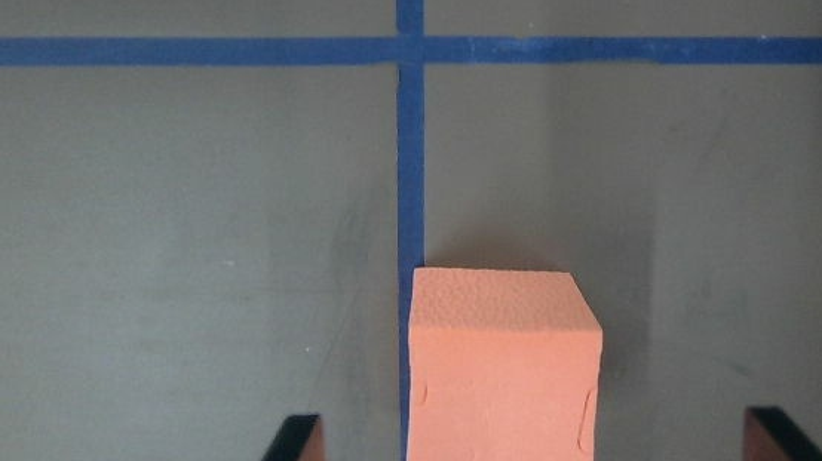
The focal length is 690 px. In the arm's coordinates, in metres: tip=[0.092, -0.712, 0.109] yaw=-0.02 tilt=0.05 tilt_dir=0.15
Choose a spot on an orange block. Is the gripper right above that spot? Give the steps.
Orange block: at (506, 343)
Spot straight below the gripper: (512, 356)
Error right in the image ≈ -0.001 m
Error up in the image ≈ 0.004 m
Image right, in the arm's axes = (cos(yaw), sin(yaw)) = (cos(-0.02), sin(-0.02)) = (1.000, -0.020)
Image up, in the arm's axes = (-sin(yaw), cos(yaw)) = (0.020, 1.000)
Move = error right × image right + error up × image up = -0.001 × (1.000, -0.020) + 0.004 × (0.020, 1.000) = (-0.001, 0.004) m
Target = tip + move = (0.092, -0.712) + (-0.001, 0.004) = (0.091, -0.708) m
Distance to move = √((-0.001)² + 0.004²) = 0.004 m
Lined up (within 0.02 m)? 0.004 < 0.02, so yes
